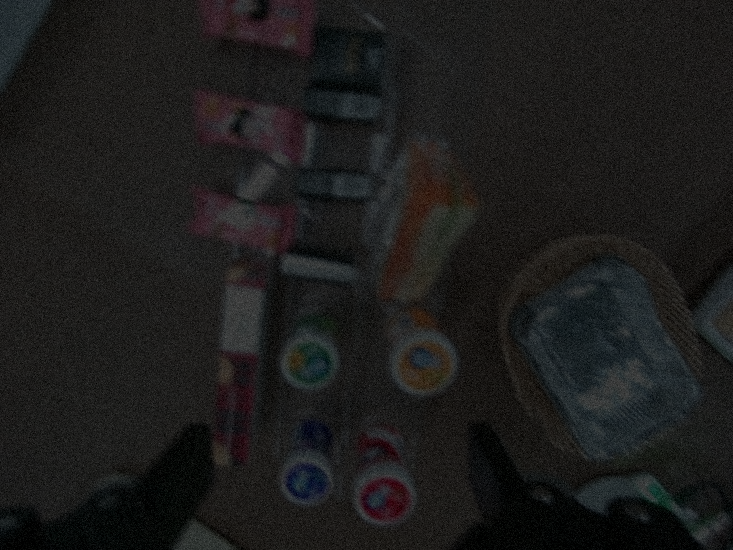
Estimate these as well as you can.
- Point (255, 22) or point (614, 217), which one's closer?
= point (255, 22)
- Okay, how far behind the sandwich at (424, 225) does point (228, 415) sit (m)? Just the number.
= 0.165
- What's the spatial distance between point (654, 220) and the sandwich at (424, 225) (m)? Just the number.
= 0.412
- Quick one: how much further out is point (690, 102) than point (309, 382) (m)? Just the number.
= 0.116
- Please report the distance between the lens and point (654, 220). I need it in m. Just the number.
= 0.575
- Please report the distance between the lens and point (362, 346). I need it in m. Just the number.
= 0.592
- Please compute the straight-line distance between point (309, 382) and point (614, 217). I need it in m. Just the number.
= 0.442
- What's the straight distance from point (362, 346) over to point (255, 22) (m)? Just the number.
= 0.399
